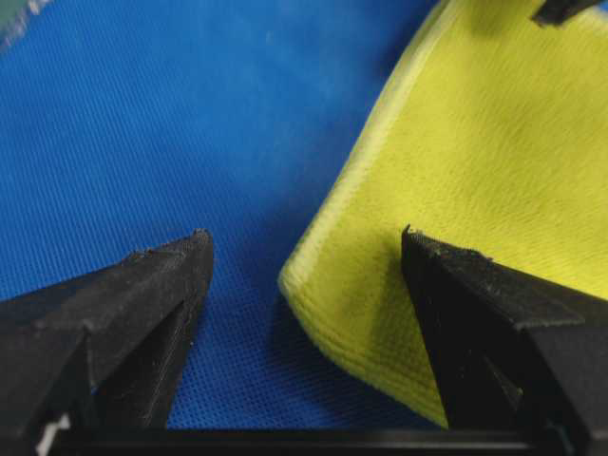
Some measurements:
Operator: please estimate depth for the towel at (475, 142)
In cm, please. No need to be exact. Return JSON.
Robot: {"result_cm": 18}
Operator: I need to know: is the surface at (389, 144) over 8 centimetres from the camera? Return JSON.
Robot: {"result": true}
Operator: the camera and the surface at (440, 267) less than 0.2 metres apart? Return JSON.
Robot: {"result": true}
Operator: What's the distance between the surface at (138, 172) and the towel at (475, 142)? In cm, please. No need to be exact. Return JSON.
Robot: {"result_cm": 10}
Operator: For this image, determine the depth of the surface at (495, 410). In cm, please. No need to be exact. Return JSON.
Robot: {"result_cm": 10}
